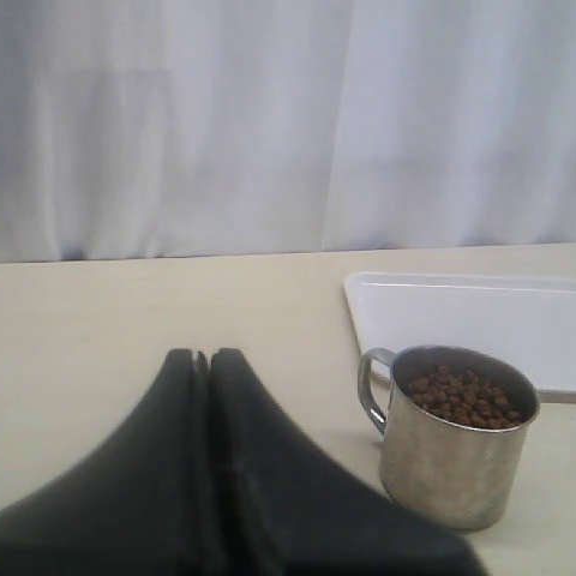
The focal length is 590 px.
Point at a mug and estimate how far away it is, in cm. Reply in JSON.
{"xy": [448, 471], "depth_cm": 33.3}
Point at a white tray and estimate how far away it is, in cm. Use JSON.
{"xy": [533, 323], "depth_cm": 56.5}
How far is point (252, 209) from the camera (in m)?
0.689
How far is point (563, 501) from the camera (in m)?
0.373
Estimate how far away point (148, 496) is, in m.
0.065
